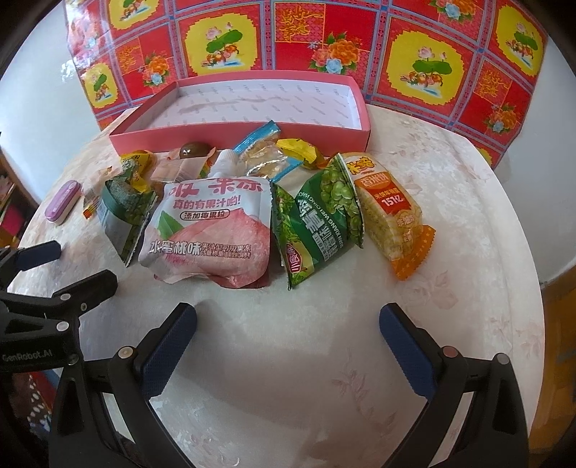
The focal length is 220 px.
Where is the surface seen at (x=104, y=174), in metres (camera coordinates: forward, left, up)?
(0.160, 0.190, 0.068)

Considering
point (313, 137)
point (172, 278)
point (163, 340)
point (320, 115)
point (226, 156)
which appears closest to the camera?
point (163, 340)

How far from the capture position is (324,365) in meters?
0.096

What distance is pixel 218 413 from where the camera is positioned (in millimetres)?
81

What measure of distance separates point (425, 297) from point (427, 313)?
10 mm

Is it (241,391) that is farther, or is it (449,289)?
(449,289)

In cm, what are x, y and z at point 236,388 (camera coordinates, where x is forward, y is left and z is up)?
(8.9, 2.6, -7.3)

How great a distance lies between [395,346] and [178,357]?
0.100 m

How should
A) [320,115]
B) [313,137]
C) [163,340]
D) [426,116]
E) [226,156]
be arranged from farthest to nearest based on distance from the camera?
[426,116], [320,115], [313,137], [226,156], [163,340]

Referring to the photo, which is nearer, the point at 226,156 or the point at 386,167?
the point at 226,156

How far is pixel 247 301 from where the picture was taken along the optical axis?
0.375ft

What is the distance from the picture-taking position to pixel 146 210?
0.116m

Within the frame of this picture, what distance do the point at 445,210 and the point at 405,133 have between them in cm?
12.4

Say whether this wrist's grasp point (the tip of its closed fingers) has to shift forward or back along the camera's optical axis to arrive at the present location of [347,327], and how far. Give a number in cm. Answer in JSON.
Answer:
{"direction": "back", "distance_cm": 2.3}

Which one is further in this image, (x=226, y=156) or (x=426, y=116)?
(x=426, y=116)

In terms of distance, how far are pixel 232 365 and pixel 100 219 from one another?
0.127m

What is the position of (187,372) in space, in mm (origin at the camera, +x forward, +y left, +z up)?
(92, 53, -69)

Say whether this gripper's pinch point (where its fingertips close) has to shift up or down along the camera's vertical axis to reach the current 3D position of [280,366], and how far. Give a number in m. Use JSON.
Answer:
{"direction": "down", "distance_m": 0.025}

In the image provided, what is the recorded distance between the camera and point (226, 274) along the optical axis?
3.90 inches

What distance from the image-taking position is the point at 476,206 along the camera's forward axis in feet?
0.502

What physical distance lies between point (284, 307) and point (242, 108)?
0.241 m

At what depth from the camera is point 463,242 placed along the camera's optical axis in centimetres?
13.2

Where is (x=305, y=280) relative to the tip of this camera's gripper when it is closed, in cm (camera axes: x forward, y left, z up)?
(-0.9, -0.8, 1.4)

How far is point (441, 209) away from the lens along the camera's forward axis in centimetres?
14.9

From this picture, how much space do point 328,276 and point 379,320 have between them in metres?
0.038

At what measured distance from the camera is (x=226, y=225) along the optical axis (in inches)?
4.12

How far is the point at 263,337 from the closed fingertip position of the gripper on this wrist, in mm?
31
